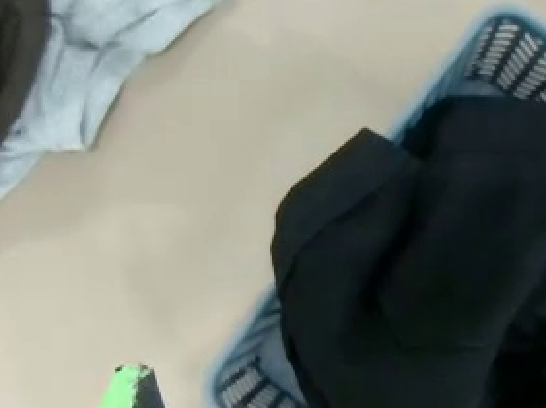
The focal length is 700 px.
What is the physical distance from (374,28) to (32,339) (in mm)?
363

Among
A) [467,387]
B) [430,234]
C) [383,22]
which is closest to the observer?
[467,387]

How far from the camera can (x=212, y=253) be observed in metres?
0.529

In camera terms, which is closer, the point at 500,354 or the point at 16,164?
the point at 500,354

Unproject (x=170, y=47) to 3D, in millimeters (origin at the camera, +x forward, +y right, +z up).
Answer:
(543, -83, 121)

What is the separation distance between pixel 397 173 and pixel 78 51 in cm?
28.8

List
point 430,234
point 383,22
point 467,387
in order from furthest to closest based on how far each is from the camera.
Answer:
point 383,22 > point 430,234 > point 467,387

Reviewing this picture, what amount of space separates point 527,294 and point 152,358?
0.307m

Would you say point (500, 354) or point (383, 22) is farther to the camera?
point (383, 22)

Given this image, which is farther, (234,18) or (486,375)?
(234,18)

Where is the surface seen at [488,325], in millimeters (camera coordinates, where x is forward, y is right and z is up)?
(321, 101, -58)

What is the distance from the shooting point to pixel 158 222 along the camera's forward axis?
53.5 cm

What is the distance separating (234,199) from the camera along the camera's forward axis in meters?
0.530

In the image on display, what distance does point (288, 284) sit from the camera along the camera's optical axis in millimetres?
361

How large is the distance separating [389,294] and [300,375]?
0.077 meters

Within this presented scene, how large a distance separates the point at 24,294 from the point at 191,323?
0.141 meters

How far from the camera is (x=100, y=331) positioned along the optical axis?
0.535 meters

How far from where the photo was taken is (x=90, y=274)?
0.539 m

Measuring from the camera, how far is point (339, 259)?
0.350 m

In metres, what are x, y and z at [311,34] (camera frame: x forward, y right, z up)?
(0.532, 0.028, 0.130)

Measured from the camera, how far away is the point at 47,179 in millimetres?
548

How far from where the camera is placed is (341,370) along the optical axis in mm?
335

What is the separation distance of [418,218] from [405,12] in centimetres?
22.4
